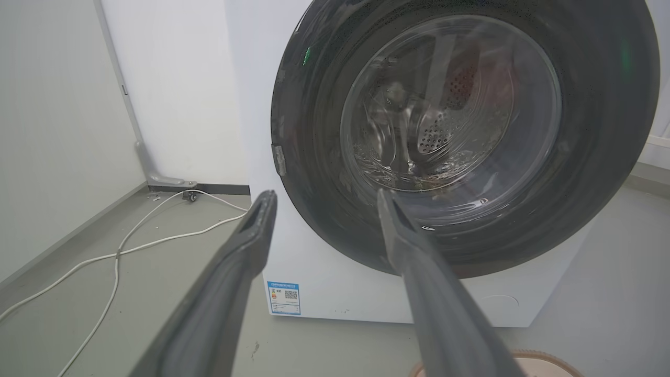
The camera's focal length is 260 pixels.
**Please estimate how far the surface at (327, 344) lies from the surface at (419, 190). (in cm) Return JSON.**
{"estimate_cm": 42.7}

**the surface at (442, 53) vs the surface at (223, 48), which is further away
Return JSON.**
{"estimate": "surface at (223, 48)"}

**From this vantage point, how far off is the surface at (419, 190)? (in cm) Return JSON.**
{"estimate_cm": 46.9}

**What's the distance from my viewpoint to the surface at (327, 344)? (in cm) Return JSON.**
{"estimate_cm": 59.6}

**depth of the surface at (334, 84)
(in cm) Return JSON.**
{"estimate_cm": 35.6}

**From this vantage point, how far off is the surface at (366, 275)? (in cm) Return JSON.**
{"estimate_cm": 54.4}

**Tell me how far it is between the surface at (366, 275) and the surface at (442, 53). (in cm) Return JSON.**
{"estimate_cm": 43.3}

